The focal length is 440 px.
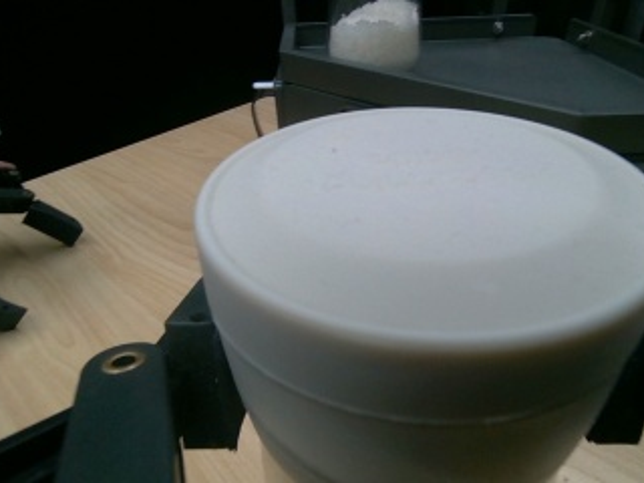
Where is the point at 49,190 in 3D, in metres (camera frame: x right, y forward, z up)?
(-0.271, 0.457, 0.051)

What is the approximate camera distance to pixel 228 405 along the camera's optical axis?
0.257 feet

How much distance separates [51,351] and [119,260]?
85mm

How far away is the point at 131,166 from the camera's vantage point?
47.7 centimetres

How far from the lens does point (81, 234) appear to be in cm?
38.0

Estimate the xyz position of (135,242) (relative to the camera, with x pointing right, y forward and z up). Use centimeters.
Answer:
(-14.7, 36.0, -0.1)

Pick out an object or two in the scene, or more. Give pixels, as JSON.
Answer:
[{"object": "tray", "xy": [556, 91]}, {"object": "white cap", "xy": [433, 272]}]

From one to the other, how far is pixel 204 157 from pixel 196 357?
419 mm

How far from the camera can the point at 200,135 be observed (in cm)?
51.6

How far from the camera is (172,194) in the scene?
415 millimetres

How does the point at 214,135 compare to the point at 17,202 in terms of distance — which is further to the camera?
the point at 214,135

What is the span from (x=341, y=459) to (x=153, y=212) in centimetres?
36.8

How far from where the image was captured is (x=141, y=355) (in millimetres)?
72

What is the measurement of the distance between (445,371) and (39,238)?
42.0 cm

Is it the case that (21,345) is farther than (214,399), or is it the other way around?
(21,345)

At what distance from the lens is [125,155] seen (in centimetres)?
49.8

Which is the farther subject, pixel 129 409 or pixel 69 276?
pixel 69 276

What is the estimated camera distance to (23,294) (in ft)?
1.07
